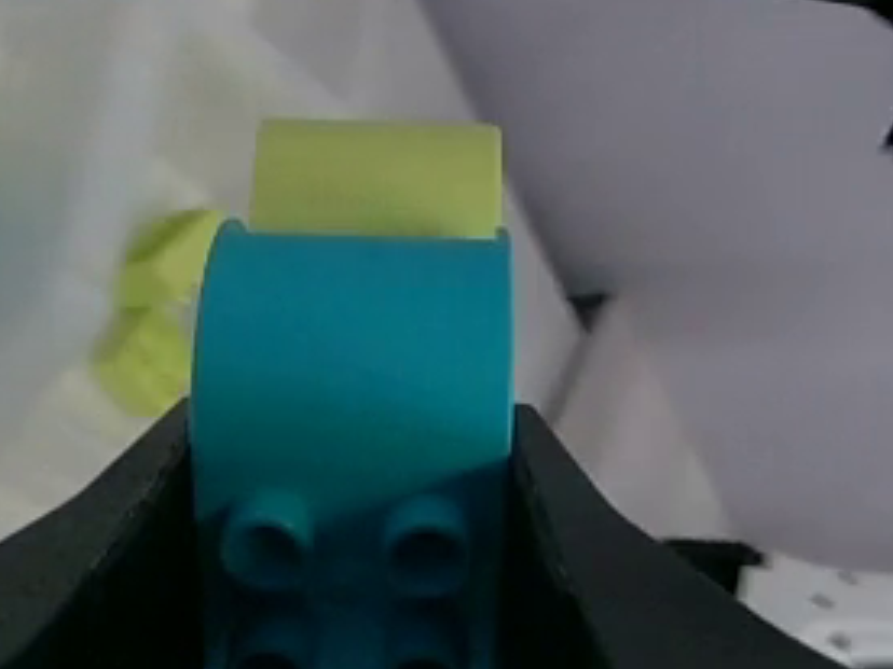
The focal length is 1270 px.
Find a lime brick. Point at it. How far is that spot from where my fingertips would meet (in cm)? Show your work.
Where the fingertips would meet: at (356, 420), depth ~ 14.9 cm
Lime brick: at (380, 172), depth ~ 15.0 cm
Forward = object depth - fingertip depth = 15.0 - 14.9 = 0.1 cm
Right of the fingertips ~ 0.3 cm
Down from the fingertips ~ -2.9 cm
Straight-line distance = sqrt(forward**2 + right**2 + down**2) = sqrt(0.1**2 + 0.3**2 + (-2.9)**2) = 2.9 cm
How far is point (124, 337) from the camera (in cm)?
49.9
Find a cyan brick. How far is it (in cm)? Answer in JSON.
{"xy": [351, 515], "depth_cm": 12.5}
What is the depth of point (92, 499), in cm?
11.0
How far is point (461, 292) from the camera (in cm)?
12.8
